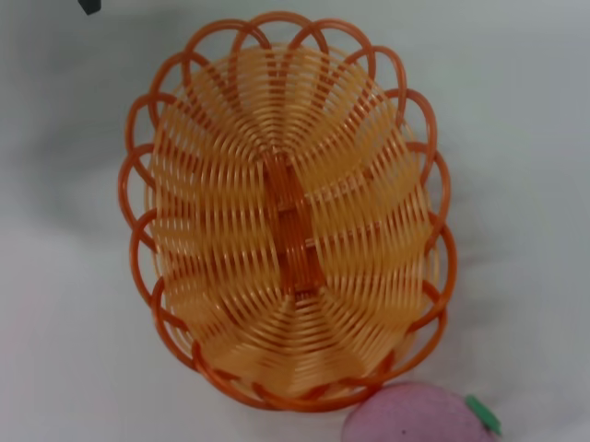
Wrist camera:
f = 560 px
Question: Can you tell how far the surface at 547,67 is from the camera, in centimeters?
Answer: The surface at 547,67 sits about 29.0 cm away.

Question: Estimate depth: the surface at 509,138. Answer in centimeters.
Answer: Roughly 27.0 cm from the viewpoint.

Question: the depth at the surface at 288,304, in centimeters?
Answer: The depth is 22.9 cm.

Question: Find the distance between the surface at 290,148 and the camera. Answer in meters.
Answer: Maybe 0.268 m.

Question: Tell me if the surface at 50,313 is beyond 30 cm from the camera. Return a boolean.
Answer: False

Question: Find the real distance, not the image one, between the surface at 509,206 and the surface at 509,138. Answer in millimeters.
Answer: Somewhere around 38 mm.

